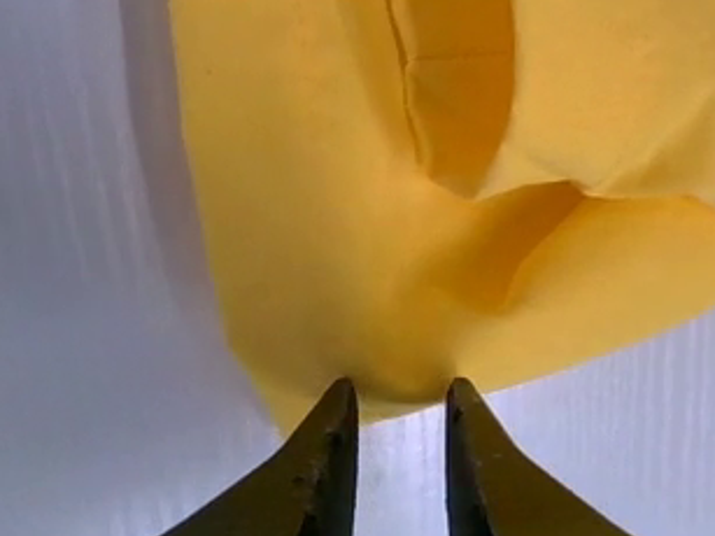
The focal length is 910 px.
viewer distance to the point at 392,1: 15.0 centimeters
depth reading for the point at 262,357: 15.9 centimeters
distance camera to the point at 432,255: 15.9 centimeters
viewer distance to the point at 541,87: 15.1 centimeters
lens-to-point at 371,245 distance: 15.4 centimeters
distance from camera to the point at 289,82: 14.7 centimeters
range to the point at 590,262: 16.7 centimeters
